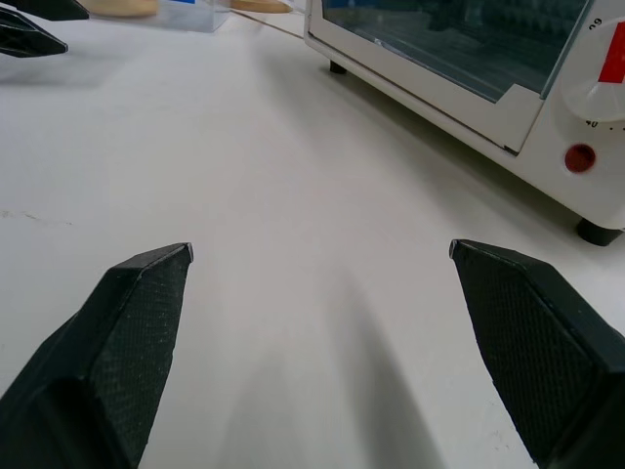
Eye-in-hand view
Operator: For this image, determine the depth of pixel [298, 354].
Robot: 0.135 m
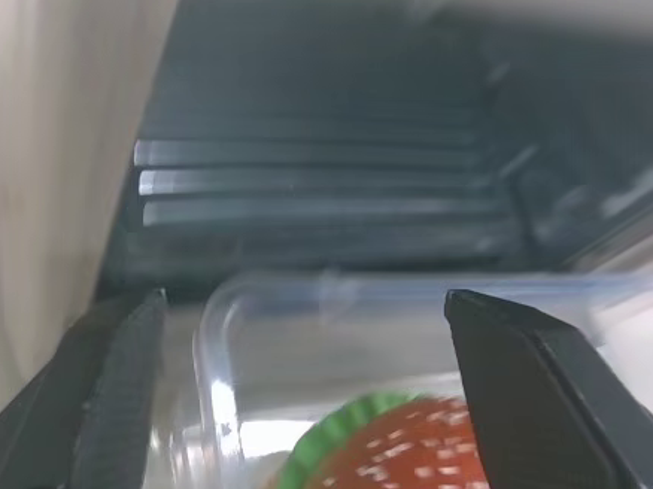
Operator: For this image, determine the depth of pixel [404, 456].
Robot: 0.146 m
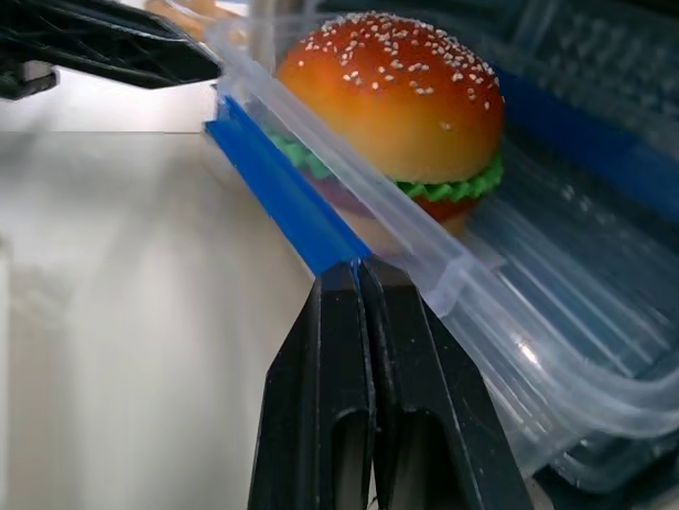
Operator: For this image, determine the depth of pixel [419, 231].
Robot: 0.111 m
